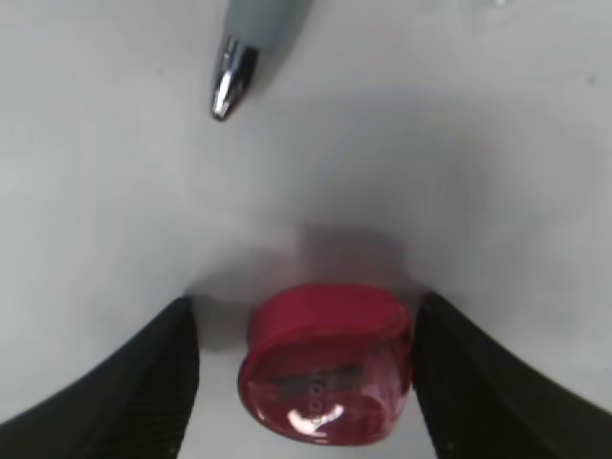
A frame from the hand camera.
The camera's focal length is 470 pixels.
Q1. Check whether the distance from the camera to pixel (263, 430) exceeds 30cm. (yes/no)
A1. No

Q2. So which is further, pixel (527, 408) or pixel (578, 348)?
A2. Pixel (578, 348)

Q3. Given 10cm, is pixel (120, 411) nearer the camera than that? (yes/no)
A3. Yes

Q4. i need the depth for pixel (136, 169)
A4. 10.4cm

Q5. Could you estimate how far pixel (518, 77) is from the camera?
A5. 9.3cm

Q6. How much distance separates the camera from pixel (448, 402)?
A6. 9.6cm

